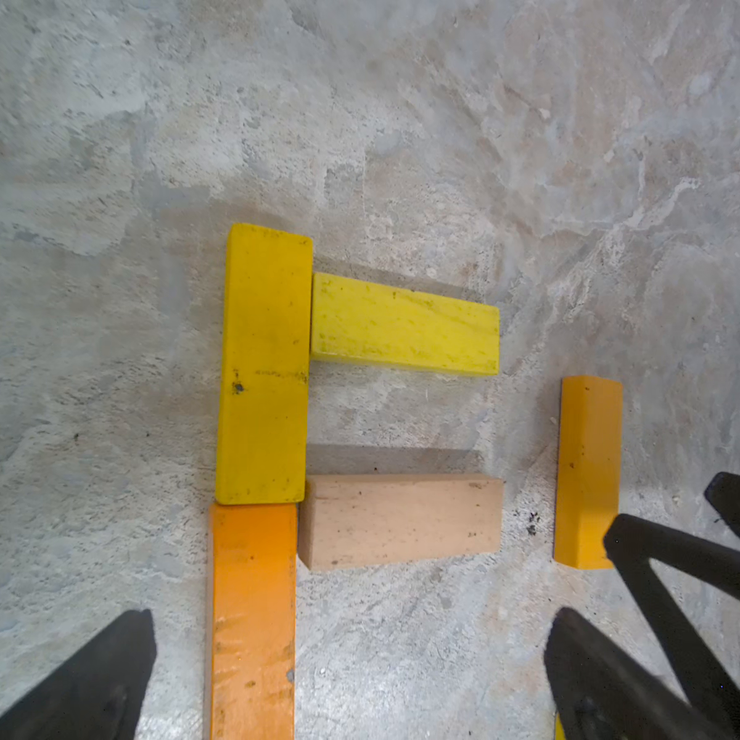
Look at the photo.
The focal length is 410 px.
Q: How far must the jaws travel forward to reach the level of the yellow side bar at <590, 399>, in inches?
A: 4.5 inches
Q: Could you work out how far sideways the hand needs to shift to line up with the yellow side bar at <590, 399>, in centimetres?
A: 11.8 centimetres to the right
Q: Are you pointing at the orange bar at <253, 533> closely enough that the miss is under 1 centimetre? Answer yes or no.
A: no
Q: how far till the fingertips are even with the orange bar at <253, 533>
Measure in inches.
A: 1.6 inches
